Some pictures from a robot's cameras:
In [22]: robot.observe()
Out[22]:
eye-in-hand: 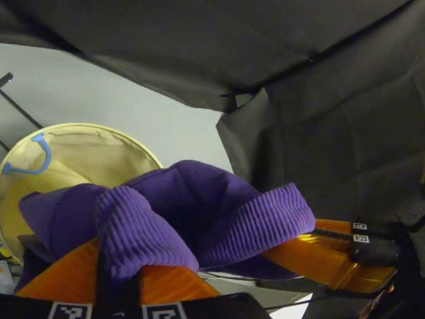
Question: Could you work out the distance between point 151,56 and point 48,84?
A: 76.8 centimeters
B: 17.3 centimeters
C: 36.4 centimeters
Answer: C

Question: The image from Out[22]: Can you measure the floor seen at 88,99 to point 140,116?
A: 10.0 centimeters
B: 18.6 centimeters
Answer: B

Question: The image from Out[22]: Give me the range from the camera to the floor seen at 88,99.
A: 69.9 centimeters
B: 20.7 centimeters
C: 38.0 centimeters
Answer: A

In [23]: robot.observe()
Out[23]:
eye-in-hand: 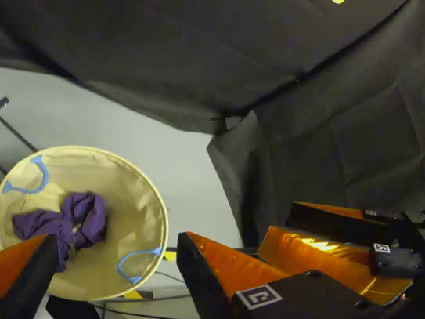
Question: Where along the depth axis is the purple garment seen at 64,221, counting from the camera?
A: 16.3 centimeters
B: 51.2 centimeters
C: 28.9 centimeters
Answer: B

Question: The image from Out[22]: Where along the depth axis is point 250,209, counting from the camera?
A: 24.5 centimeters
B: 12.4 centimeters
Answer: B

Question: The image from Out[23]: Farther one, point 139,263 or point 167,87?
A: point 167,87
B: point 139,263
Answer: A

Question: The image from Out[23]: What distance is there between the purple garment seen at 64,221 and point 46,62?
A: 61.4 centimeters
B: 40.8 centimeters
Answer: A

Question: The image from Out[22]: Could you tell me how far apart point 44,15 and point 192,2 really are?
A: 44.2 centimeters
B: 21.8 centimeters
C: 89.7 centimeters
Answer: A

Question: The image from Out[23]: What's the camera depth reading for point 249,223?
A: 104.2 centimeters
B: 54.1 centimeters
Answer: A

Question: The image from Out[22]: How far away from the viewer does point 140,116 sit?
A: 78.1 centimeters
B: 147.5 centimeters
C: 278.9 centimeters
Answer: A

